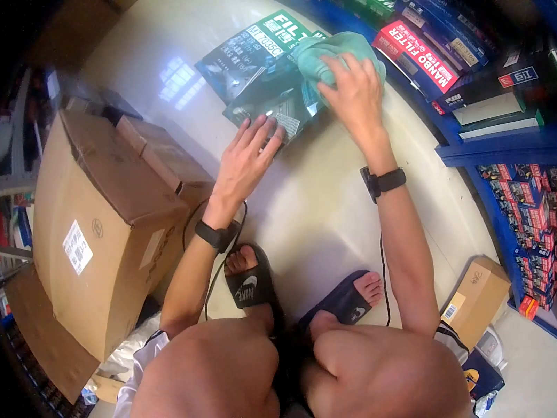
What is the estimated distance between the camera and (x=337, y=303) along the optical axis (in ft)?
1.694

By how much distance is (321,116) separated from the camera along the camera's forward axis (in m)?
0.492

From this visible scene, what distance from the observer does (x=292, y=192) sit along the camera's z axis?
0.525 metres

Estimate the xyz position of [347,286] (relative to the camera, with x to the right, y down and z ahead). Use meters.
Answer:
(0.180, 0.208, 0.524)

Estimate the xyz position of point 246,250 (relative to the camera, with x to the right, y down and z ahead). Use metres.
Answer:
(-0.080, 0.101, 0.512)

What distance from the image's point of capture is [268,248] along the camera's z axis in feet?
1.780

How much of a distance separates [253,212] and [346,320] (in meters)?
0.371

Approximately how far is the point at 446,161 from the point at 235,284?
25.96 inches

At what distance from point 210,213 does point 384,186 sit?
288mm

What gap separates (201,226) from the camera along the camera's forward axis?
0.362 m

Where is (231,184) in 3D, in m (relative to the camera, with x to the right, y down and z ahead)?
(-0.079, -0.042, 0.354)

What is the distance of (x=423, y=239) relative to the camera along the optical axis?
0.885 feet

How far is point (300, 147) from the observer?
510mm

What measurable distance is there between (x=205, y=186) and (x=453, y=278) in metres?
0.789

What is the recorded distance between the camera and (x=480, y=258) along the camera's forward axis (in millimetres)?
459

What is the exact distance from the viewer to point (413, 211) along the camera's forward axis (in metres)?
0.281

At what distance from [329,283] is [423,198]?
1.171 feet

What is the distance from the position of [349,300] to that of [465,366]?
0.656 m
